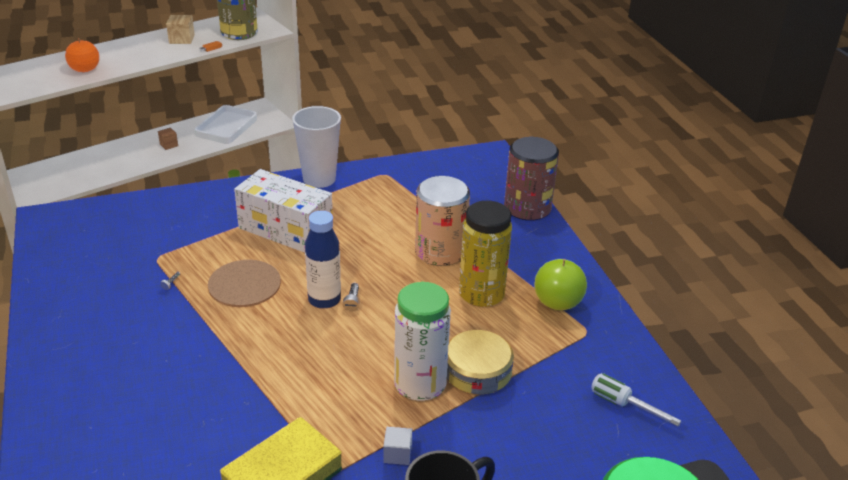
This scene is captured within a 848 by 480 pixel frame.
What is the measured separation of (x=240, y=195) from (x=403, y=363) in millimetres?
411

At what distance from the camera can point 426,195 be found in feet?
4.120

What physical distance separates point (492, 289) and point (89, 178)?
1.234m

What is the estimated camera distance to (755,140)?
111.87 inches

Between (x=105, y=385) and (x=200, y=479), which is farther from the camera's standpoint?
(x=105, y=385)

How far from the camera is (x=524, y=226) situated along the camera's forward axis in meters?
1.398

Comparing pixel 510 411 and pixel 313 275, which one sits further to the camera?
pixel 313 275

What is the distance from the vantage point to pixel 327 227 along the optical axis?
3.810ft

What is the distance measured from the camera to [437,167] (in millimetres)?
1527

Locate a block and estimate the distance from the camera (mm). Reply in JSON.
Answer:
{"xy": [397, 445], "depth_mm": 1004}

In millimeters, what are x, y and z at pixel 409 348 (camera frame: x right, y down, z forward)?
(-16, 123, 1045)

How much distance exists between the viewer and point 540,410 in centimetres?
109.5

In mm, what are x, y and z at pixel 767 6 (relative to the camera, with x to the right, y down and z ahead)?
(1040, -707, 2782)

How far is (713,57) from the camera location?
121.53 inches

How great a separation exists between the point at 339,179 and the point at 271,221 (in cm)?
19.8

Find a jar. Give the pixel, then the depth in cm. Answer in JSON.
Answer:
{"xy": [485, 253], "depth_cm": 117.9}

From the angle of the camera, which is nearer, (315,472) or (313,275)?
(315,472)

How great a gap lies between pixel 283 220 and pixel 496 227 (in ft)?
1.079

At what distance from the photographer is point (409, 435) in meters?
1.016
